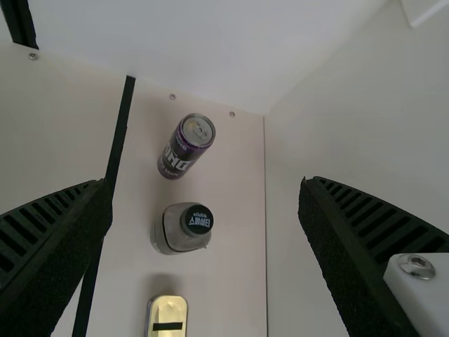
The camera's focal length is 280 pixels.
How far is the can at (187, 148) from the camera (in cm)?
42.4
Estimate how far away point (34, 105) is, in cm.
46.3
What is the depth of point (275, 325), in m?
0.48
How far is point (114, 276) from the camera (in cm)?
42.5
